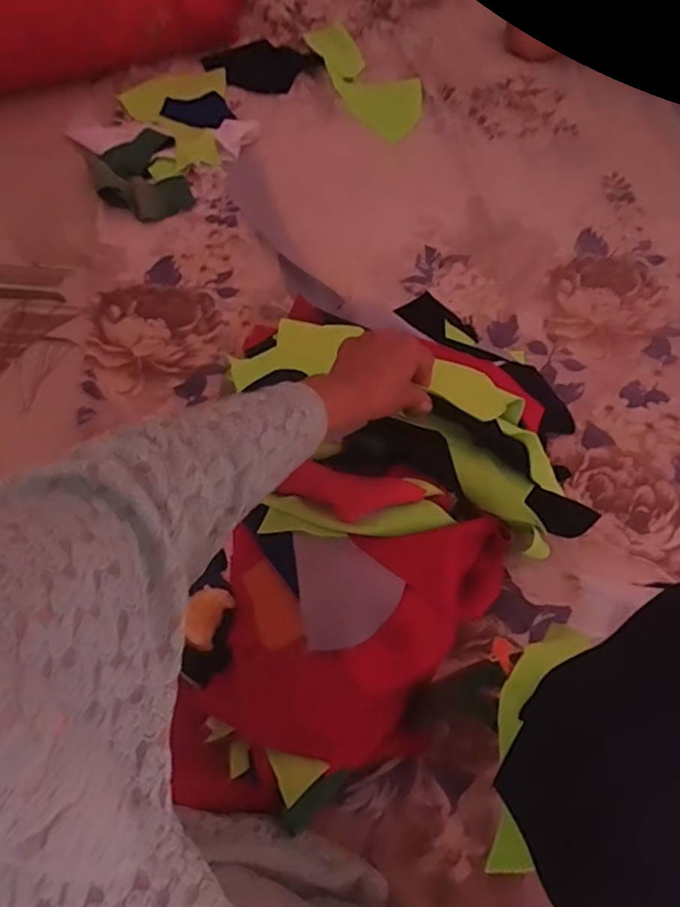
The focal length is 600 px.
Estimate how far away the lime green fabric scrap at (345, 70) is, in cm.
97.1
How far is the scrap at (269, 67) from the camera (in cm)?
96.9
